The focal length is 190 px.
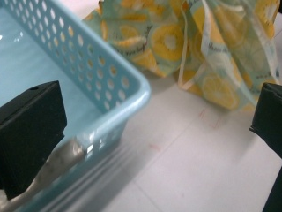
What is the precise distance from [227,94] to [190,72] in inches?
2.56

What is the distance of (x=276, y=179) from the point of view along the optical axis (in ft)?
0.681

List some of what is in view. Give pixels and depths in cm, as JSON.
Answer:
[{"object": "cloth", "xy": [189, 43], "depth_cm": 23.8}]

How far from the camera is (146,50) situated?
0.205m

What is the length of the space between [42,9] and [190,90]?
192mm

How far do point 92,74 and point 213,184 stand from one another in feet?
0.530

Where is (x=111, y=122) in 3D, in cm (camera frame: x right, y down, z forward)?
(-1.7, 1.0, 11.4)

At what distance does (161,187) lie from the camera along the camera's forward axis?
17.9 cm

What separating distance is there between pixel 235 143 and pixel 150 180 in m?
0.116

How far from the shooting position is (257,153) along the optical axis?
22.4cm

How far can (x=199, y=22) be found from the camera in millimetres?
204

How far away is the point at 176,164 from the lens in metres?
0.195

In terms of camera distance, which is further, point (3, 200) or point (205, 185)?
point (205, 185)

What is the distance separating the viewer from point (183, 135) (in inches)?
8.53

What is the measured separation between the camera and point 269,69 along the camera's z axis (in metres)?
0.216

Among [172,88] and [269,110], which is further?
[172,88]

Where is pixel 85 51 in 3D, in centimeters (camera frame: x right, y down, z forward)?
(-4.9, -4.8, 17.1)

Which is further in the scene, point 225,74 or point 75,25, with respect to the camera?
point 225,74
